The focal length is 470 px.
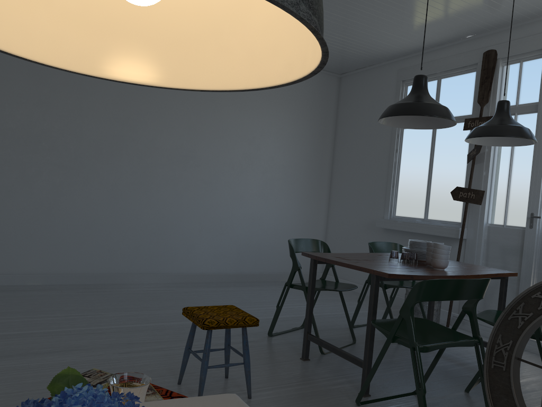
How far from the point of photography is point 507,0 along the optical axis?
4.94 meters

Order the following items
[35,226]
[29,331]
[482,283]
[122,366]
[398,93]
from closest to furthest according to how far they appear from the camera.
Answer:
[482,283], [122,366], [29,331], [35,226], [398,93]

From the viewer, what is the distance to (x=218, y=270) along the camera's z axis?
24.3 feet

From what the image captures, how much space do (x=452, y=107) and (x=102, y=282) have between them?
533cm

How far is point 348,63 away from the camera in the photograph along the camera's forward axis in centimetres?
764

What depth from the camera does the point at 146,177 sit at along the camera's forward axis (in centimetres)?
672

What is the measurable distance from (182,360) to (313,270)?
1.35m

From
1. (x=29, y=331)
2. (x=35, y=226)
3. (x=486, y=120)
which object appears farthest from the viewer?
(x=35, y=226)

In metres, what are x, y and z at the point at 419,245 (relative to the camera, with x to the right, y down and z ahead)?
(1.33, 0.30, 4.18)

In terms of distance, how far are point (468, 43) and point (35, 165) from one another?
579 centimetres

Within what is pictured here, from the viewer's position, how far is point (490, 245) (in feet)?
18.6

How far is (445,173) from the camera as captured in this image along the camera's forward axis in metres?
6.33

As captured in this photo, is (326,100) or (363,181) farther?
(326,100)

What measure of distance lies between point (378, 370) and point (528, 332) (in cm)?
156

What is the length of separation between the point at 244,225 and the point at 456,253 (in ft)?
10.6

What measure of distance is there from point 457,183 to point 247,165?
316 cm

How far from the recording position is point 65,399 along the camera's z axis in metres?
0.68

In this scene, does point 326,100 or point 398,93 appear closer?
point 398,93

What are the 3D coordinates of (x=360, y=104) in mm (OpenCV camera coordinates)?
(1494, -1786, 7817)

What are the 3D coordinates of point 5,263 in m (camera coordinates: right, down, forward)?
(-3.34, 0.64, 5.90)

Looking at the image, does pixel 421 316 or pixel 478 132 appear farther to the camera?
pixel 421 316

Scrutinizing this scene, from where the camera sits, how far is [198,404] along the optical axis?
1457 mm

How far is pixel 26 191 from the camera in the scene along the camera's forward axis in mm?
5960
